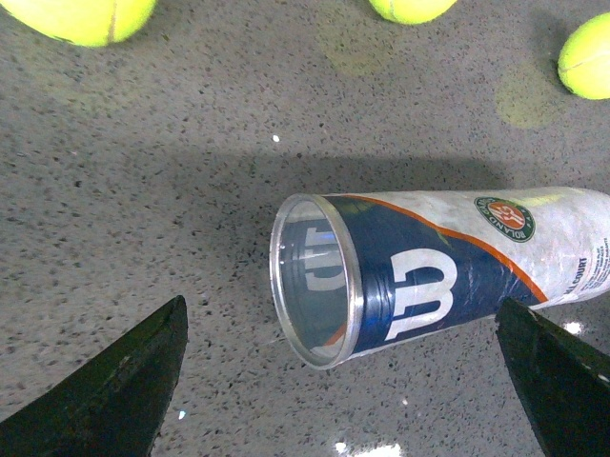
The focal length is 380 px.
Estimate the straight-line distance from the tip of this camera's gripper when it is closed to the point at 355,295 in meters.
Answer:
0.031

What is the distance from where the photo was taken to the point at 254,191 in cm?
19.7

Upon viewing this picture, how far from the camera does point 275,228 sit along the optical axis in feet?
0.603

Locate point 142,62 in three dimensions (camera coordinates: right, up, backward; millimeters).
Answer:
(-79, 84, -184)

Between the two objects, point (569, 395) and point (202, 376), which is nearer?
point (569, 395)

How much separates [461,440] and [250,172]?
0.202 meters

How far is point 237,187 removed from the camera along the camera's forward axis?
0.194 metres

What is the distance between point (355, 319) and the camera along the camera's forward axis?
0.133 m

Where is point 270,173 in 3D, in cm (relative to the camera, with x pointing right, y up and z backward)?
(-1.8, 3.2, -20.3)

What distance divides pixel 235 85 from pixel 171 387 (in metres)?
0.162

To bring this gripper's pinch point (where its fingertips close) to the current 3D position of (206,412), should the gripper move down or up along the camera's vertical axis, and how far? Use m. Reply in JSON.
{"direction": "down", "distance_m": 0.059}

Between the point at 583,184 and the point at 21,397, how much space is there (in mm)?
416

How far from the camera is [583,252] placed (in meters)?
0.194

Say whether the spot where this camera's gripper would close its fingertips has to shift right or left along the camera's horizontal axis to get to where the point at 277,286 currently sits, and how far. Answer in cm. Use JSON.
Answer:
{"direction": "left", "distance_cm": 2.2}

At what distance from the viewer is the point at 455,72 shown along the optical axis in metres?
0.279

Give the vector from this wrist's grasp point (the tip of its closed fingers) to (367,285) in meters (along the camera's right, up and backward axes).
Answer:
(0.013, 0.003, -0.032)

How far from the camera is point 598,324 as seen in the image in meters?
0.304

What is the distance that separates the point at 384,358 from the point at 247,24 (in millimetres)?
203

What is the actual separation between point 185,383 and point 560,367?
145 millimetres

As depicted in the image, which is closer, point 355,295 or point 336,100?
point 355,295

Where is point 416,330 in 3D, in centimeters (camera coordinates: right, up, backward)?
(4.4, -3.9, -15.1)

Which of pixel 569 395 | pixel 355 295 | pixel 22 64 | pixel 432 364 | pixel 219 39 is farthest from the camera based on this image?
pixel 432 364

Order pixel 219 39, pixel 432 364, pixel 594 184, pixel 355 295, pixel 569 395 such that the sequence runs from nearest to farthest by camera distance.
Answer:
pixel 569 395, pixel 355 295, pixel 219 39, pixel 432 364, pixel 594 184

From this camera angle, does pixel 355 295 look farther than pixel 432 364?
No

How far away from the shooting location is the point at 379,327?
0.139 m

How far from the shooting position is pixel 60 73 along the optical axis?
0.169 m

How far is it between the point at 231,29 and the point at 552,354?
21.0 centimetres
